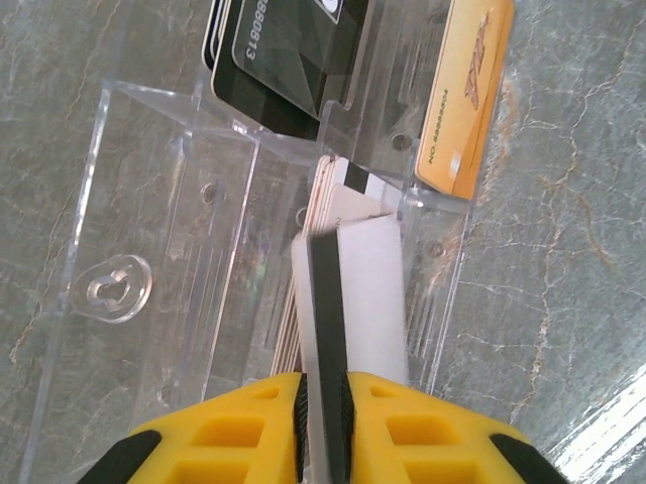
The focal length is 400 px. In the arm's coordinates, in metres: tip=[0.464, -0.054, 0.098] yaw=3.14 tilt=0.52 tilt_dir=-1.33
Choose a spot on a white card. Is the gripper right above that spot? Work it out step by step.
White card: pixel (367, 292)
Where the gripper would land: (326, 384)
Error right in the image ~ 0.010 m
Error up in the image ~ 0.021 m
Image right, in the arm's axes = (cos(yaw), sin(yaw)) = (cos(3.14), sin(3.14)) = (-1.000, 0.002)
Image up, in the arm's axes = (-sin(yaw), cos(yaw)) = (-0.002, -1.000)
Move = error right * image right + error up * image up = 0.010 * (-1.000, 0.002) + 0.021 * (-0.002, -1.000) = (-0.010, -0.021) m
Target = tip + move = (0.464, -0.054) + (-0.010, -0.021) = (0.454, -0.075) m
Distance to move = sqrt((-0.010)**2 + (-0.021)**2) = 0.023 m
Lined up (within 0.02 m)? 0.023 >= 0.02, so no
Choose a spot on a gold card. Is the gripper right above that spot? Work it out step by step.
Gold card: pixel (464, 101)
Where the gripper would land: (326, 384)
Error right in the image ~ 0.045 m
Error up in the image ~ 0.087 m
Image right, in the arm's axes = (cos(yaw), sin(yaw)) = (cos(3.14), sin(3.14)) = (-1.000, 0.002)
Image up, in the arm's axes = (-sin(yaw), cos(yaw)) = (-0.002, -1.000)
Move = error right * image right + error up * image up = 0.045 * (-1.000, 0.002) + 0.087 * (-0.002, -1.000) = (-0.045, -0.087) m
Target = tip + move = (0.464, -0.054) + (-0.045, -0.087) = (0.419, -0.141) m
Distance to move = sqrt((-0.045)**2 + (-0.087)**2) = 0.098 m
Lined up (within 0.02 m)? 0.098 >= 0.02, so no
